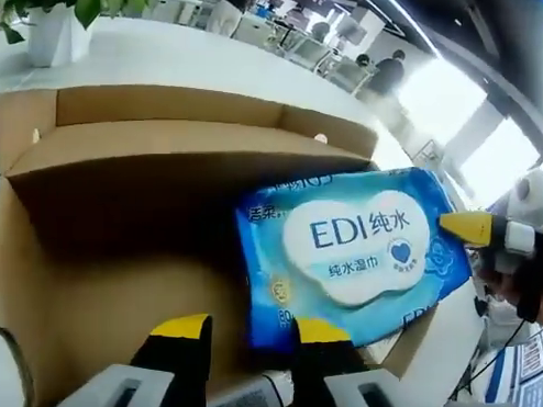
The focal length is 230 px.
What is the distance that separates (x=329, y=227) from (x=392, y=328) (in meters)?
0.075

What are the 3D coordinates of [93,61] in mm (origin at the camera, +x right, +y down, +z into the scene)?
(-313, -266, 267)

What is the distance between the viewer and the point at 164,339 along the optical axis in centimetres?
7.2

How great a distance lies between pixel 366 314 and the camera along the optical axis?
111 millimetres

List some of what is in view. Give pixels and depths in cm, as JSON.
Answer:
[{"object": "open cardboard box", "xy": [109, 255], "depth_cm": 13.0}]

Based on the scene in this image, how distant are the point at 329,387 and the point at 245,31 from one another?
9.917ft

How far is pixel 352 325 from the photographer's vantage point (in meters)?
0.108

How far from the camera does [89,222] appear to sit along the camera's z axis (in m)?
0.101

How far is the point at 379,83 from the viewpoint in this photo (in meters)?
2.684

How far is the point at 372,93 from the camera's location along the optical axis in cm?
284.2

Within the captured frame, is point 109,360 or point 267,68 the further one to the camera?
point 267,68

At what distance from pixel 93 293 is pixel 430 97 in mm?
5303

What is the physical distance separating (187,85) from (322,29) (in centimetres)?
239.9

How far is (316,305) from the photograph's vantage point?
0.371ft

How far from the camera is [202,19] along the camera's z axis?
1946 mm

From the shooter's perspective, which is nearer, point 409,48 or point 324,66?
point 324,66

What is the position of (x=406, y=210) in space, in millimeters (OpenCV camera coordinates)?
(96, 4, 145)
